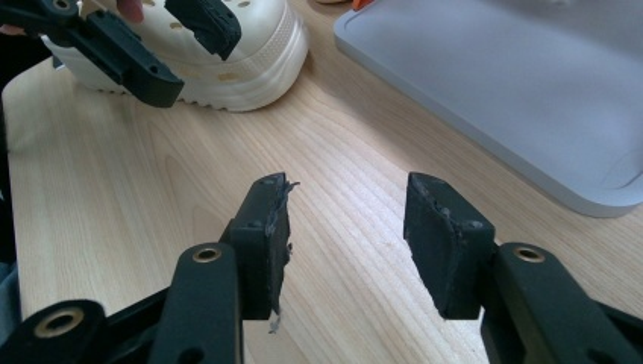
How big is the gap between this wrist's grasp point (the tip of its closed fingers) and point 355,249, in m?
0.080

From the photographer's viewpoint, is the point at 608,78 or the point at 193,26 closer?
the point at 193,26

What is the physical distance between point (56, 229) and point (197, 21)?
0.190m

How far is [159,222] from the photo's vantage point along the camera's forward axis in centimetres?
22.4

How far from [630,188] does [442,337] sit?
0.116 metres

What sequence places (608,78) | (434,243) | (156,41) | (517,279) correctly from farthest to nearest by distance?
(156,41) > (608,78) > (434,243) > (517,279)

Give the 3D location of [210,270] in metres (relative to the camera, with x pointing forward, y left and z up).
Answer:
(0.066, 0.022, -0.018)

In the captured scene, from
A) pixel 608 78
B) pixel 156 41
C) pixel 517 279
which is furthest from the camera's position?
pixel 156 41

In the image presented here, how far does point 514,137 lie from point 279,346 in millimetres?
173

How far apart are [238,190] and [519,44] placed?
0.717ft

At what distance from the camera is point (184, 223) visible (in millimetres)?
219

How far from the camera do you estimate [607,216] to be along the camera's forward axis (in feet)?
0.537

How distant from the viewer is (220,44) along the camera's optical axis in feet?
0.564

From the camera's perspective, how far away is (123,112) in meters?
0.296

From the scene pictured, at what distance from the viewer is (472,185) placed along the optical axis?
7.47 inches

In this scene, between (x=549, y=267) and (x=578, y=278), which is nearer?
(x=549, y=267)

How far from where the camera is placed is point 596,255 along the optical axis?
0.158 metres

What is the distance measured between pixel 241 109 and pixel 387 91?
114 mm

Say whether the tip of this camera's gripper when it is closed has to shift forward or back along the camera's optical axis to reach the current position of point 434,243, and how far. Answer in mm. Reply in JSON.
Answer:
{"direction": "back", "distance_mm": 28}

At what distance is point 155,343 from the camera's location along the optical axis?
0.050m

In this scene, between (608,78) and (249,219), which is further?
(608,78)

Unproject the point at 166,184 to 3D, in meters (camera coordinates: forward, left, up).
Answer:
(0.241, 0.113, -0.002)

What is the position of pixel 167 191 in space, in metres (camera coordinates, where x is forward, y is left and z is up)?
(0.237, 0.111, -0.007)

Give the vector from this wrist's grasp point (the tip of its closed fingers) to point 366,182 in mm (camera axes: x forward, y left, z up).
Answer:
(93, -19, 6)

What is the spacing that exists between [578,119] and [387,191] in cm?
11.5

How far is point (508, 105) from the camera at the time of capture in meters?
0.202

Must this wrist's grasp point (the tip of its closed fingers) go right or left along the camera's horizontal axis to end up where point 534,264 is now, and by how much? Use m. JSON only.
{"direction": "right", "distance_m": 0.034}
